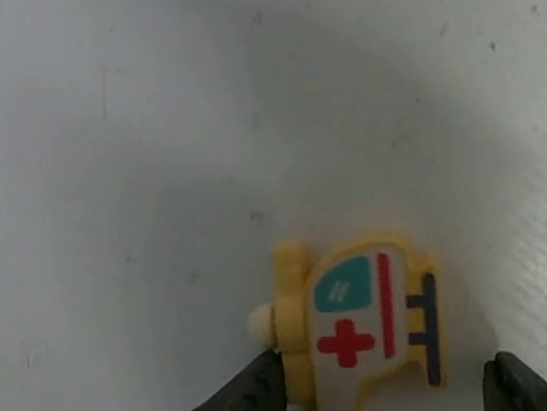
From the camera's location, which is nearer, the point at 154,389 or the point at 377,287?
the point at 377,287

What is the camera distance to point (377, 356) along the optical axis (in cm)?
13.7

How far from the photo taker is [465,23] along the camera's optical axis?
0.445ft

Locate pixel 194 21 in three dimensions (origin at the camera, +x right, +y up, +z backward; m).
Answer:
(-0.015, 0.037, -0.145)

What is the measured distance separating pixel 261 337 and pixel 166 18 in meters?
0.07

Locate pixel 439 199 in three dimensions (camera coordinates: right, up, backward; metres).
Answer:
(0.035, 0.001, -0.141)

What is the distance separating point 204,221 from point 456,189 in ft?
0.18

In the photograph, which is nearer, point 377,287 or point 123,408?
point 377,287

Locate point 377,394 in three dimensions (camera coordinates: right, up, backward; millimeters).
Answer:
(23, -42, -149)

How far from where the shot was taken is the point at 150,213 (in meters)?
0.15

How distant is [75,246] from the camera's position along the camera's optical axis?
0.512 ft

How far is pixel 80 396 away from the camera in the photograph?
160 millimetres

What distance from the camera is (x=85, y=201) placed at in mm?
154

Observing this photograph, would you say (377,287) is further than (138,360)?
No

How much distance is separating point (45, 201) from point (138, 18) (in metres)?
0.04

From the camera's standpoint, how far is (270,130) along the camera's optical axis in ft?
0.48

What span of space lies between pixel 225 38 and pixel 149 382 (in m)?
0.08

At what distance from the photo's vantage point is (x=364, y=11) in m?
0.14

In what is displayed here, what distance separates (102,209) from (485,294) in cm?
8.4

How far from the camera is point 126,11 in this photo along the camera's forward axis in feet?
0.48

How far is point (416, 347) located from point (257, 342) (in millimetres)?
35
